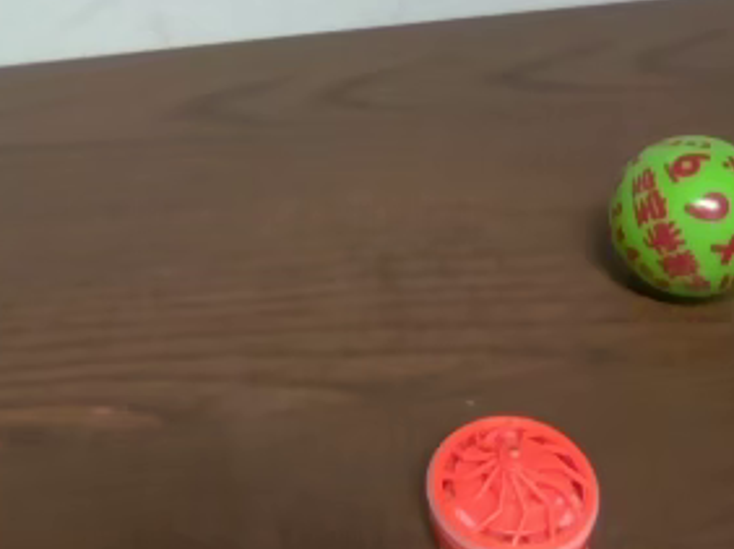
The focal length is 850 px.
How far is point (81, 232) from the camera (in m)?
0.425
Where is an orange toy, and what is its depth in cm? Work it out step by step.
Pixel: (511, 477)
Endpoints: (430, 506), (597, 506)
Span in the image = 597 - 430 = 167 px
Actual span ≈ 5.0 cm
Depth = focal length × actual span / span in the image = 850 × 5.0 / 167 = 25.4 cm
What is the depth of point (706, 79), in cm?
52.2
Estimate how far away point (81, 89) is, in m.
0.564
